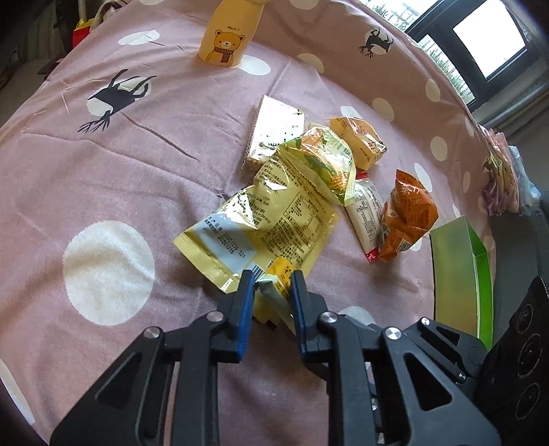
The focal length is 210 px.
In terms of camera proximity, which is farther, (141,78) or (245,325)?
(141,78)

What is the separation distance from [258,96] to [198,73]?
8.3cm

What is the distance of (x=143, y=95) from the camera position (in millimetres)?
153

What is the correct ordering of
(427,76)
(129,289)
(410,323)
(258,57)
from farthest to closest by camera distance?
(427,76) → (258,57) → (410,323) → (129,289)

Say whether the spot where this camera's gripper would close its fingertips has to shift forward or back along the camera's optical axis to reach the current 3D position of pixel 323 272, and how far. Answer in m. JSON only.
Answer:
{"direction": "forward", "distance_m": 0.042}

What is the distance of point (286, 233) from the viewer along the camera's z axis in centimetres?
15.8

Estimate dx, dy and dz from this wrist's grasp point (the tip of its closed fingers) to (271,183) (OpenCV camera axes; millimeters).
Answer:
(-3, -66, 28)

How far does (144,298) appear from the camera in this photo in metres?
0.107

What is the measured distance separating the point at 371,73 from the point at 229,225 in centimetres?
48.3

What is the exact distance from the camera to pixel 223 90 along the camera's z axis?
0.203 m

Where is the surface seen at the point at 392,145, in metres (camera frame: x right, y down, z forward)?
(0.221, -0.148, 0.335)

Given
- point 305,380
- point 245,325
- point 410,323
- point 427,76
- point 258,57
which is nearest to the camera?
point 245,325

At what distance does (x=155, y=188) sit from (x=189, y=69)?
0.178 metres

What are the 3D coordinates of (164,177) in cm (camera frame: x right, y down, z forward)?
(-8.4, -3.5, 14.1)

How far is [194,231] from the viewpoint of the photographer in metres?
0.125

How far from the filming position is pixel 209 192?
0.154 meters

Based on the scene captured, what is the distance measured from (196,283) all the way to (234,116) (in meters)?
0.164

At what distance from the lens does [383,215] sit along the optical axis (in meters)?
0.204

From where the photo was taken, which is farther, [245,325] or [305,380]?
[305,380]

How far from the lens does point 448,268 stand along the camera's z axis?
22.8cm

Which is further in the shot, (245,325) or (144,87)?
(144,87)

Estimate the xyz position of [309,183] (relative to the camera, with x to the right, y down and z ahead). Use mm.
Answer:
(30, -36, 184)

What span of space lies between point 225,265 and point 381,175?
0.826 feet

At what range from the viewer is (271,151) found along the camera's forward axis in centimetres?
17.7

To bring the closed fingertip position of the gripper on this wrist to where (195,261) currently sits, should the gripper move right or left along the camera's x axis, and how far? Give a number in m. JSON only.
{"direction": "left", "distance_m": 0.048}

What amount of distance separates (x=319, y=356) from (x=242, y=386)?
8.0 cm

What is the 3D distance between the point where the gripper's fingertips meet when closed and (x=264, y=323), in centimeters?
3.4
